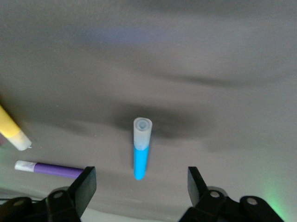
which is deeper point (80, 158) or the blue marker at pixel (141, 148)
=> Point (80, 158).
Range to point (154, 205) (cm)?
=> 43.7 centimetres.
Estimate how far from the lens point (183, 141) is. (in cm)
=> 17.5 centimetres.
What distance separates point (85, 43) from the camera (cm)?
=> 10.2 centimetres.
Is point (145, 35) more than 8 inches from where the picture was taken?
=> Nope.
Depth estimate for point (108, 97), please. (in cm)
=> 13.8 centimetres.
